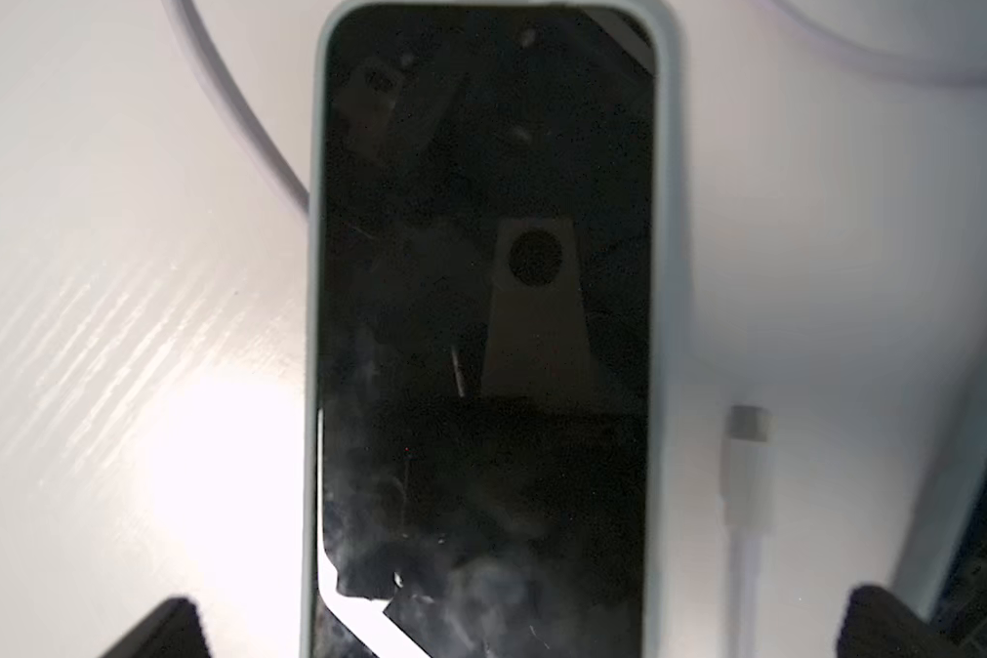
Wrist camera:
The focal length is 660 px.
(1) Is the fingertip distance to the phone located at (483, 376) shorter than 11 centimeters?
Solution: yes
